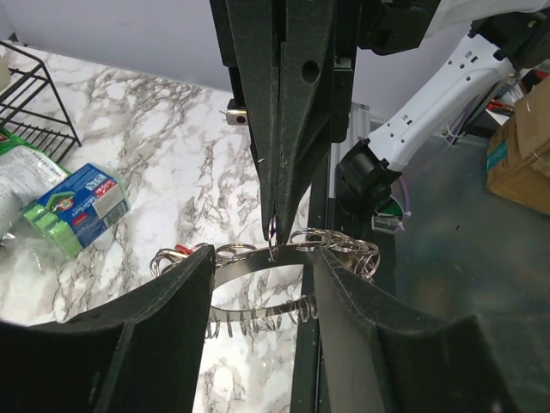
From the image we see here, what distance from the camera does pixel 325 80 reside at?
175mm

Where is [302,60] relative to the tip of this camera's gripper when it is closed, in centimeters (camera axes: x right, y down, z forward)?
(1.8, -8.7, 0.3)

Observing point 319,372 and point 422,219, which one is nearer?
point 319,372

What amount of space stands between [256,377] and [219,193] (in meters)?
0.309

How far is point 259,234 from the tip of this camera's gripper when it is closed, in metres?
0.428

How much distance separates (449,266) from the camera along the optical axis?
0.606m

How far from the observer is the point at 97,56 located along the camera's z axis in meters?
0.782

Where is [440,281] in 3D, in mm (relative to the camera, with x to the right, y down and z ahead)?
(285, 124, 585)

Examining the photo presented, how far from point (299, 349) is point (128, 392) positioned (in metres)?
0.454

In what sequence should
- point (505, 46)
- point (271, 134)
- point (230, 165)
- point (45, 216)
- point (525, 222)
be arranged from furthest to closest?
point (525, 222), point (230, 165), point (45, 216), point (505, 46), point (271, 134)

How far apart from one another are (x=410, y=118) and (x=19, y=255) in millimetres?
599

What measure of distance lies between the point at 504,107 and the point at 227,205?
2.672 ft

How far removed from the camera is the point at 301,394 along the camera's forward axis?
453 millimetres

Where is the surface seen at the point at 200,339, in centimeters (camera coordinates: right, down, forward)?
(-2.7, 4.5, 11.9)

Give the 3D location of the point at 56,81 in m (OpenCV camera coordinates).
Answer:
(-0.457, -0.267, 0.688)

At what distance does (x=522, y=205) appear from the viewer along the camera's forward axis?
0.722 metres

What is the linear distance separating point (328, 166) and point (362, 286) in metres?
0.613

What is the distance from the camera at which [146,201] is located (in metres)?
0.570

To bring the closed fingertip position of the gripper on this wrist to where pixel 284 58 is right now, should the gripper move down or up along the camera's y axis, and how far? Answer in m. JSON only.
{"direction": "up", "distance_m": 0.088}

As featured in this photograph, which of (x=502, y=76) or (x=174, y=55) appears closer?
(x=502, y=76)

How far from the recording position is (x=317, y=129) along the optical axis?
186 millimetres

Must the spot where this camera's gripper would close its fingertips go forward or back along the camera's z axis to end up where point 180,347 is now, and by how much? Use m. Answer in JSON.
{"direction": "back", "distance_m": 0.055}

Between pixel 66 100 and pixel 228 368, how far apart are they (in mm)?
599

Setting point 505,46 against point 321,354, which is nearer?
point 505,46

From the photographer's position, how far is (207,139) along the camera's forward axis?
67.3 centimetres

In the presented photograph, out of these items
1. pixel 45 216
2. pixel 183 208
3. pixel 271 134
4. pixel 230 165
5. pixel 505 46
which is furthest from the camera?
pixel 230 165

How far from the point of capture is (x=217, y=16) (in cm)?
16.2
